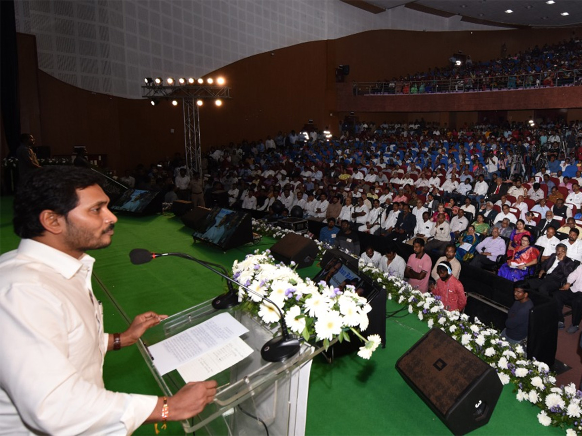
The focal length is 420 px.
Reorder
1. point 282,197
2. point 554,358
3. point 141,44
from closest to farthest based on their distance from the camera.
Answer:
point 554,358, point 282,197, point 141,44

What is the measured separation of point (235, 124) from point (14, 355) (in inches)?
665

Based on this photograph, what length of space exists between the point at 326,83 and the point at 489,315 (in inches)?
689

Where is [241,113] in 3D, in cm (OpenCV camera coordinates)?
(-206, -438, 1745)

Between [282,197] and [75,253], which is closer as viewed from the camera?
[75,253]

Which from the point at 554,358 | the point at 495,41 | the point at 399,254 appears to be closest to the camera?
the point at 554,358

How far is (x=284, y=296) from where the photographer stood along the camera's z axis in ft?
6.43

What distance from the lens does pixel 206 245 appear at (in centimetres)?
587

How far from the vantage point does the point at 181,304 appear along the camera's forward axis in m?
3.88

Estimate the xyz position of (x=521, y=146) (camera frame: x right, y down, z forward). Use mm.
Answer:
(7198, -2233, 13047)

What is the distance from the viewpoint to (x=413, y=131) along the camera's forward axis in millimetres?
19641

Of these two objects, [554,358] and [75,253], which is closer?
[75,253]

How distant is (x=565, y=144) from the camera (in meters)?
13.5

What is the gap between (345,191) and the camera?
10.6m

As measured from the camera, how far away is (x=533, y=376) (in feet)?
9.02

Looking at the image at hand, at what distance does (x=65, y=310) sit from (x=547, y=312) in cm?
452

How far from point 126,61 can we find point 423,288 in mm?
12123

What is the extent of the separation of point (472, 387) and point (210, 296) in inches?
101

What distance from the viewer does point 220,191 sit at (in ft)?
39.5

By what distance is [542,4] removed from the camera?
1970 cm

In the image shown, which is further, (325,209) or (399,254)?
(325,209)

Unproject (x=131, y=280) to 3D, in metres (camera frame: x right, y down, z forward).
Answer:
(-1.73, 0.68, 4.52)

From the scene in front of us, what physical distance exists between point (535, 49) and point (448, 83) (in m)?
7.56
